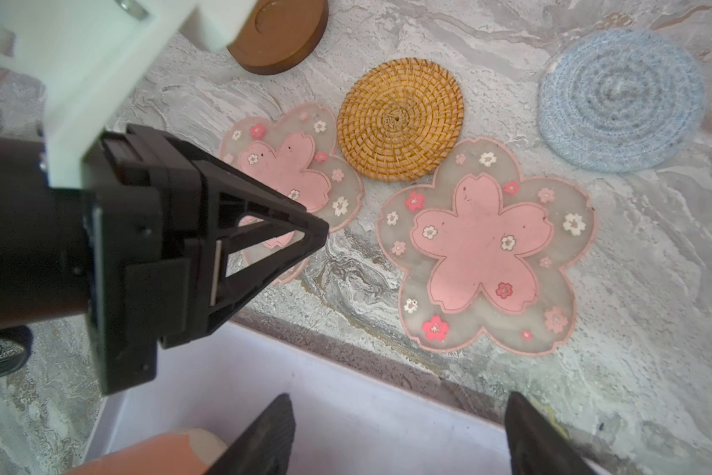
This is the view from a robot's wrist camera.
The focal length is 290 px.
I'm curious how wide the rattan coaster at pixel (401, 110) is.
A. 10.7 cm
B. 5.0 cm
A.
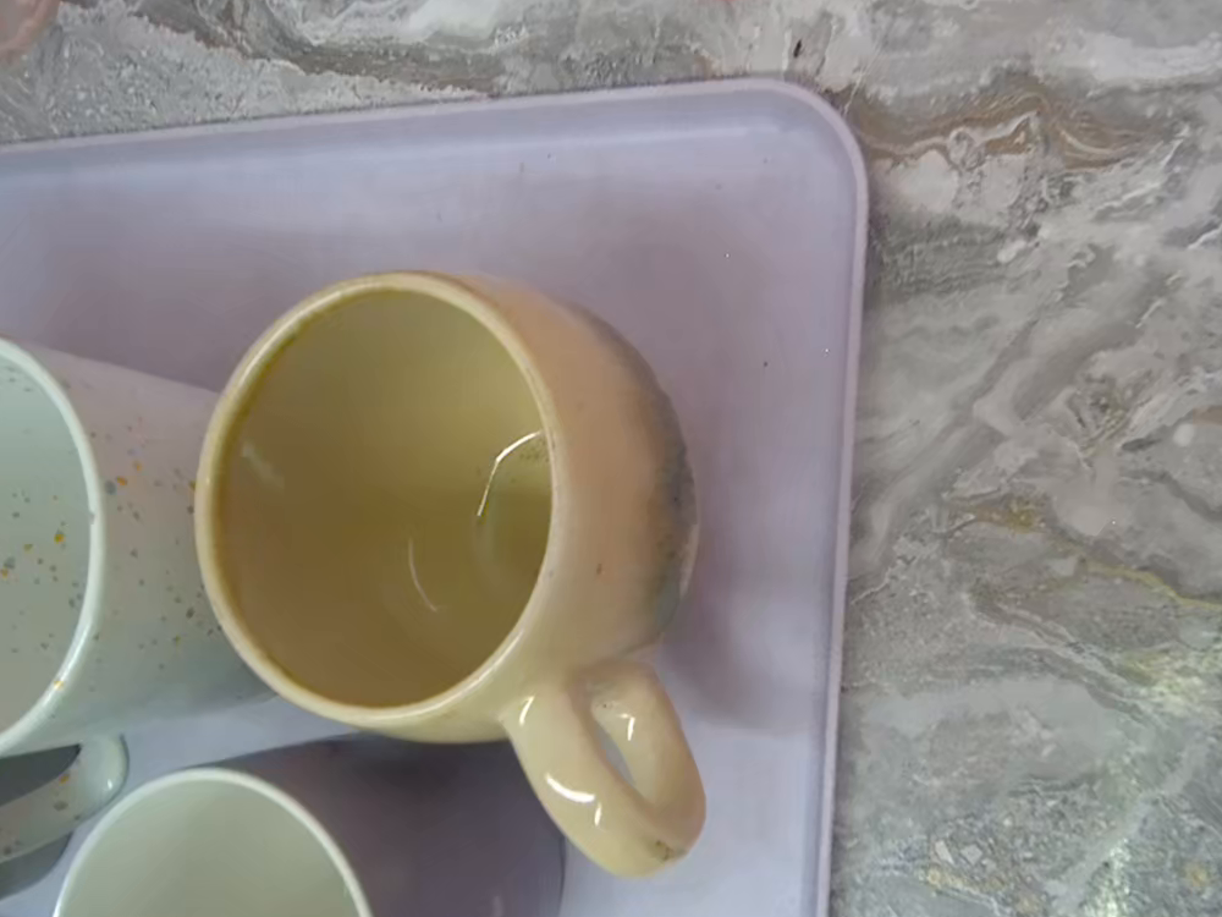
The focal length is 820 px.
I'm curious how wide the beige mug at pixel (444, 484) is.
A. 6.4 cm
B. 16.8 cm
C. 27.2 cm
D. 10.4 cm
D.
